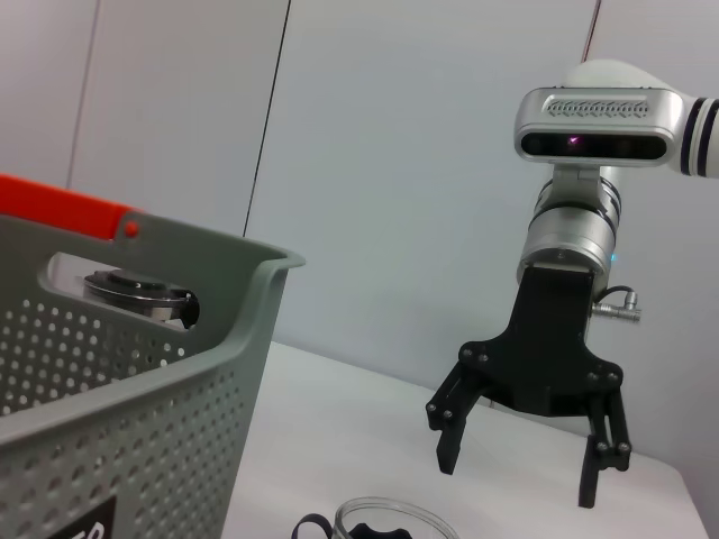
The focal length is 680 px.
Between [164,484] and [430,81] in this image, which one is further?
[430,81]

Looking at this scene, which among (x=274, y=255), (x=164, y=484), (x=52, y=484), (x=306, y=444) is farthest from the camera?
(x=306, y=444)

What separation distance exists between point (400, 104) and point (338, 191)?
0.136 metres

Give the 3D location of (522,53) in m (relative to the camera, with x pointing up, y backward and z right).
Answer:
(0.265, -0.826, 0.204)

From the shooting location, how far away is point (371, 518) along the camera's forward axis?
0.500m

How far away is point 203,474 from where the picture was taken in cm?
30.8

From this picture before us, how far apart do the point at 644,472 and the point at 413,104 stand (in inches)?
19.81

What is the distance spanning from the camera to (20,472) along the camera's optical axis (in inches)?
7.41

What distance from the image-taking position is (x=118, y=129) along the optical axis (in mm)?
971

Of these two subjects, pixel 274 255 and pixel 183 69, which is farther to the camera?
pixel 183 69

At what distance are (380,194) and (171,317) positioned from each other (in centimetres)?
40.2

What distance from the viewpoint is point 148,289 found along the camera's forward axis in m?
0.549

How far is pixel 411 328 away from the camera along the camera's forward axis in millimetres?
883

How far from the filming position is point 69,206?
1.374 feet

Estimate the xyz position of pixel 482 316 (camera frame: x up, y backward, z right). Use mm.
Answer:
(-53, -855, 162)

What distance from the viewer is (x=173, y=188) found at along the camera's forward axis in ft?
3.121

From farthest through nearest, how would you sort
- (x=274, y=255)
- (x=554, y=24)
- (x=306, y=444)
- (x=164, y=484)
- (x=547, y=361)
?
(x=554, y=24), (x=306, y=444), (x=547, y=361), (x=274, y=255), (x=164, y=484)

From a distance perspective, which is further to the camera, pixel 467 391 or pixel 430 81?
pixel 430 81

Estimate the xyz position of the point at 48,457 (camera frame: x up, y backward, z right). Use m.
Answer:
(-0.053, -0.198, -0.087)

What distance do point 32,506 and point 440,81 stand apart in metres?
0.754

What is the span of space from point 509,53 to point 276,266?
0.625 meters

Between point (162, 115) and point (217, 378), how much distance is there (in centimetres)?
73.4

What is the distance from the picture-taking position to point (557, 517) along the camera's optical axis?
575 millimetres
